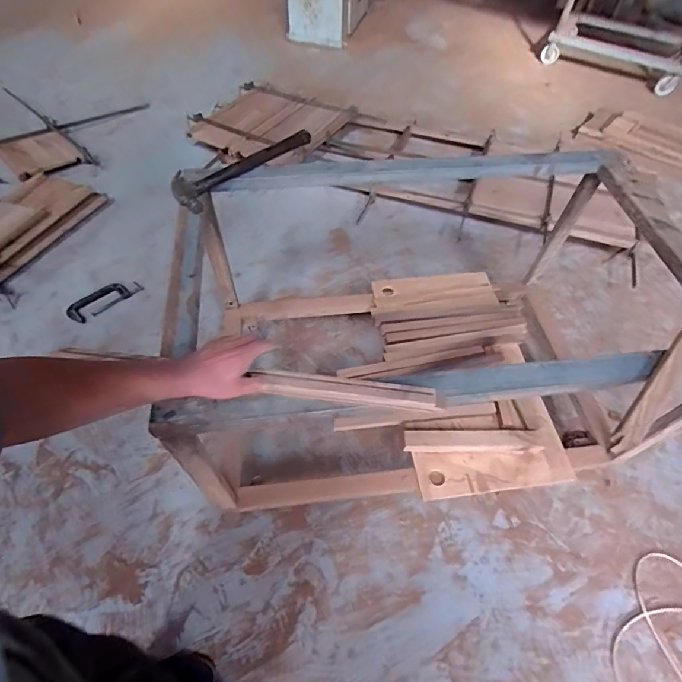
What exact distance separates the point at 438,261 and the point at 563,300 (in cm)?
58.2

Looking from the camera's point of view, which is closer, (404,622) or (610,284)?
(404,622)

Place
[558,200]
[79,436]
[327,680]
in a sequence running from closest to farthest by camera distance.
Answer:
[327,680] → [79,436] → [558,200]

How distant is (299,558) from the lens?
1189mm

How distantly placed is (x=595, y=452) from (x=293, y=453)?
3.084ft

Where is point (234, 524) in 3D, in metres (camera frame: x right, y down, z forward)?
(-0.315, 0.543, 1.223)

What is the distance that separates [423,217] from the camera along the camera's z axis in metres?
2.019

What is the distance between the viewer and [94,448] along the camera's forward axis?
1.301 metres

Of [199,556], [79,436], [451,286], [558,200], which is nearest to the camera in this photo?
[199,556]

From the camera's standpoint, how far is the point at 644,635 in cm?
110.2

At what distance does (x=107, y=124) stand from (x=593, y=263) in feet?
8.463

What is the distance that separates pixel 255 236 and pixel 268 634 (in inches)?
56.73

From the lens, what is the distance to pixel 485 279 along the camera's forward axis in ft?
5.063

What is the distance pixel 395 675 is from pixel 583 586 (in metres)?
0.586

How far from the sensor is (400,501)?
1.299 m

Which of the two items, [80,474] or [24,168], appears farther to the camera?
[24,168]

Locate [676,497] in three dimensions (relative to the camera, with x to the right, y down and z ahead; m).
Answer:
(1.076, 0.501, 1.326)

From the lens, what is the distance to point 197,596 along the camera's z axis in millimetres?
1124

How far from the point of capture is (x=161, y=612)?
1.101 metres

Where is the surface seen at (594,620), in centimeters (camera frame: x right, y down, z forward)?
(69.2, 76.1, 112.9)

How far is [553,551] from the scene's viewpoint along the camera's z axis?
1.222 m

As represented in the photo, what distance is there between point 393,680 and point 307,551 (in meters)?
0.370

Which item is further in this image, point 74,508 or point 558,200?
point 558,200
